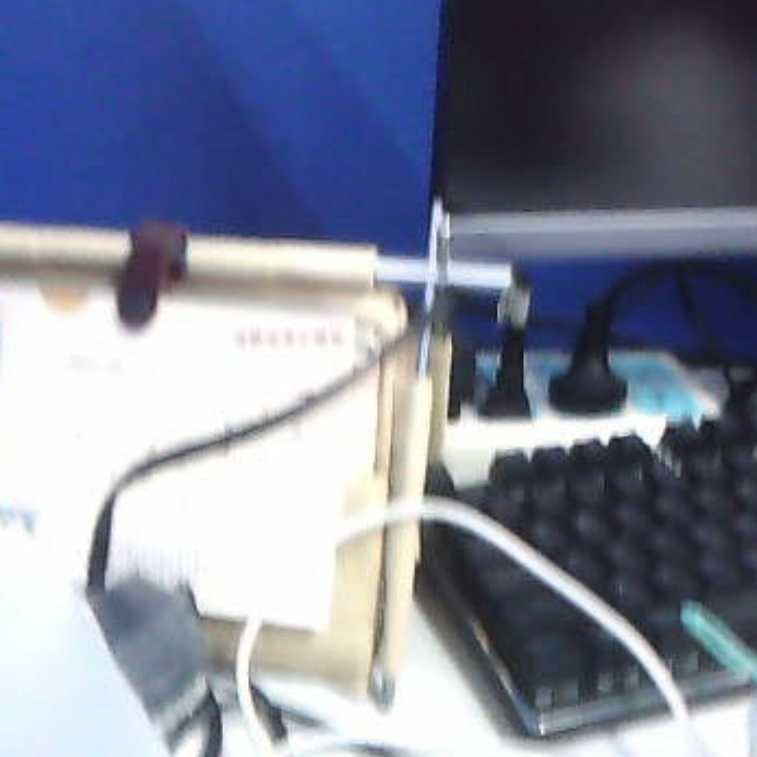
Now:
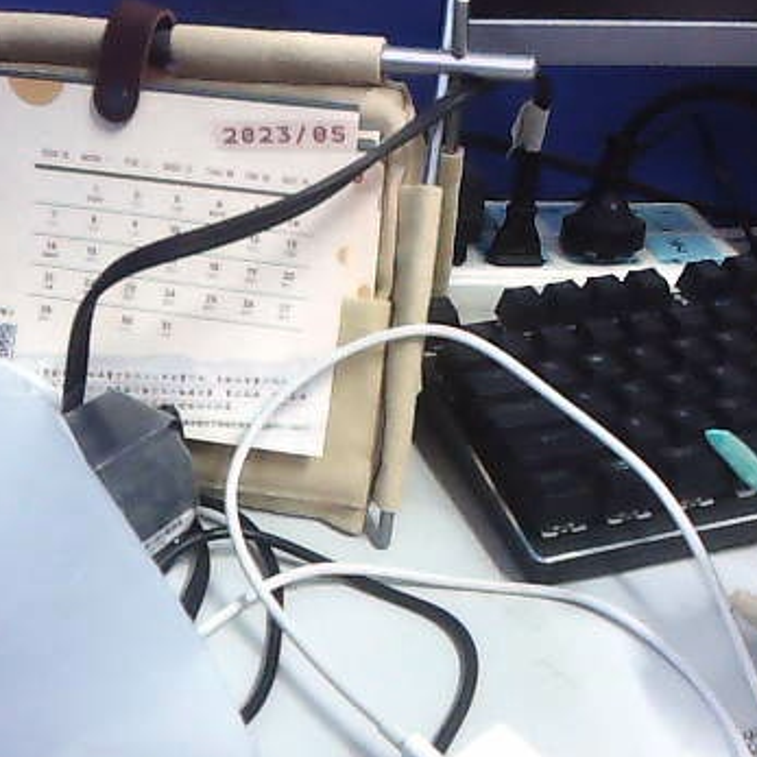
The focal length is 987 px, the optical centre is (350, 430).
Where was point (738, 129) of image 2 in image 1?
[713, 284]
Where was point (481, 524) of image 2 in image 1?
[479, 687]
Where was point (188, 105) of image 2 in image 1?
[202, 313]
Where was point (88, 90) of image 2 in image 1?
[112, 300]
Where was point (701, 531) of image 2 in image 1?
[685, 697]
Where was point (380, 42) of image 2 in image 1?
[373, 254]
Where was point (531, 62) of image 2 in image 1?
[508, 269]
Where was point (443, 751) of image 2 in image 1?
out of view
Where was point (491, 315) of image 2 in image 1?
[485, 477]
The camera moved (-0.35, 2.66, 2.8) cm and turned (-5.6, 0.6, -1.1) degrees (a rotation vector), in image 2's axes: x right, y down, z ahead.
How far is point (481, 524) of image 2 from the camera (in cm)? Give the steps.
Match in image 1: (479, 687)
Lens distortion: small
Corrected for the turn = (479, 687) rotated by (5.6, -0.6, 1.1) degrees = (462, 588)
Parallax in y = 588 - 524 = 64 px
Pixels from centre = 588 - 430 = 158 px
Depth = (focal length * move down - pixels from centre * move ahead) / parallax = (987 * 2.66 - 158 * 2.8) / 64 = (2625.42 - 442.4) / 64 = 2183.02 / 64 = 34.1 cm
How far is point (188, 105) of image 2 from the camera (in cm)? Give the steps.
Match in image 1: (202, 313)
Lens distortion: small
Corrected for the turn = (202, 313) rotated by (5.6, -0.6, 1.1) degrees = (192, 210)
Parallax in y = 210 - 105 = 105 px
Pixels from centre = 210 - 430 = -220 px
Depth = (focal length * move down - pixels from centre * move ahead) / parallax = (987 * 2.66 - (-220) * 2.8) / 105 = (2625.42 - (-616)) / 105 = 3241.42 / 105 = 30.9 cm
